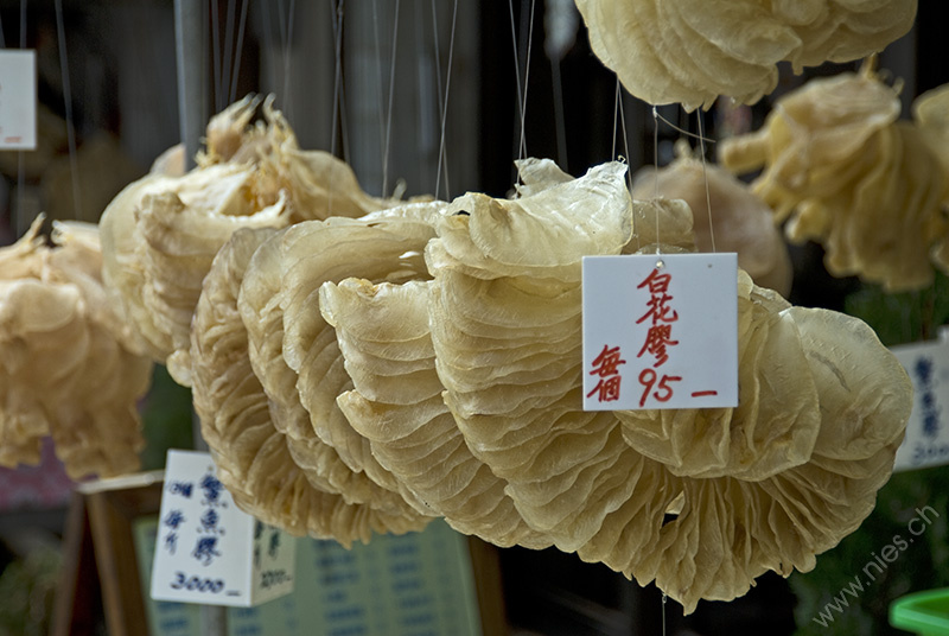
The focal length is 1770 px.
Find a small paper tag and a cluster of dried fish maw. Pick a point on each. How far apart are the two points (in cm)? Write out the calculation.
Small paper tag: pixel (660, 331), depth ≈ 89.6 cm
Cluster of dried fish maw: pixel (504, 392), depth ≈ 91.2 cm
Offset across the image ≈ 8.5 cm
Depth offset = 91.2 - 89.6 = 1.6 cm
Total distance = √(offset across the image² + depth offset²) = √(8.5² + 1.6²) = 8.6 cm
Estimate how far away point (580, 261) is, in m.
0.909
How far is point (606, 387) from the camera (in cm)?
89.4
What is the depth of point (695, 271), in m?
0.893
